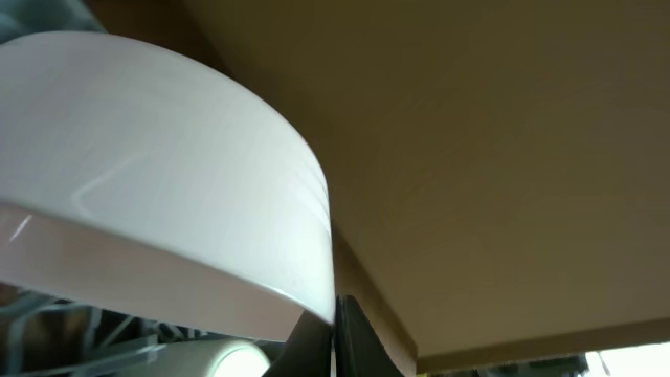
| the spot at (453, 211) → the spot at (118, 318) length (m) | 0.44 |
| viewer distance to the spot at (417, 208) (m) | 0.53 |
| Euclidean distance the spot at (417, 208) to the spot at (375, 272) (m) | 0.15 |
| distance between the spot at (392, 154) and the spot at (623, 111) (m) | 0.27 |
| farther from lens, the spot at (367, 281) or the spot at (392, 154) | spot at (367, 281) |
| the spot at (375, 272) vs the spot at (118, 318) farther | spot at (375, 272) |
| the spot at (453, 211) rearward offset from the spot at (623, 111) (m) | 0.13 |
